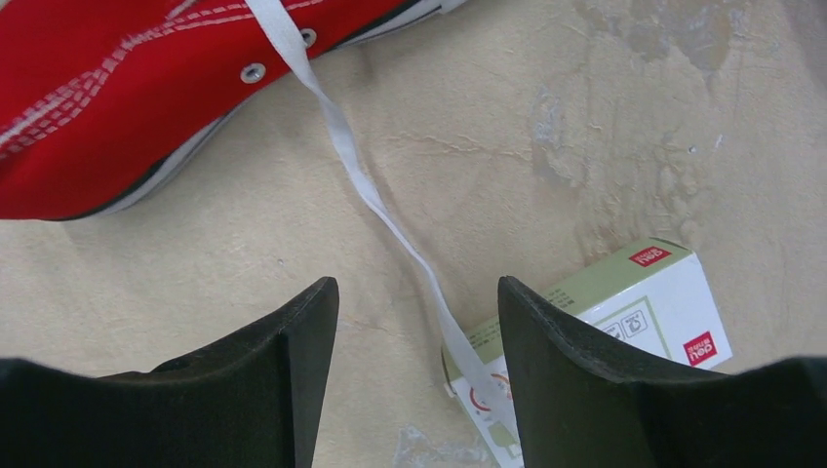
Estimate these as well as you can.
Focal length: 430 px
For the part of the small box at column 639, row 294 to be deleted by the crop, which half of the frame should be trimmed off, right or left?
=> right
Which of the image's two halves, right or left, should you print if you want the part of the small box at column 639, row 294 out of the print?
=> left
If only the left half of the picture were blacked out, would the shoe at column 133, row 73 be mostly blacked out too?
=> yes
